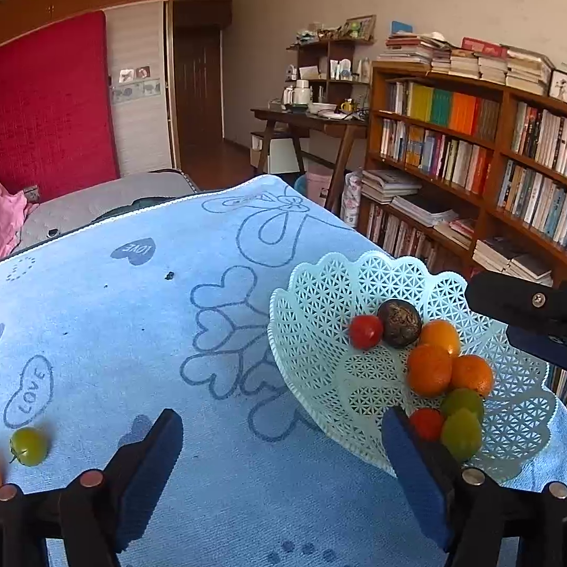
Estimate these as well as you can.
Taking depth into account, the round red tomato at (364, 330) and the green tomato at (29, 445) are 0.268m apart.
To grasp the round red tomato at (364, 330), the gripper must open about 0.028m.
The blue cloth at (100, 304) and the pale-green lattice plastic basket at (317, 304) sit about 0.227m from each other.
Of the pale-green lattice plastic basket and the blue cloth, the camera is closer to the pale-green lattice plastic basket.
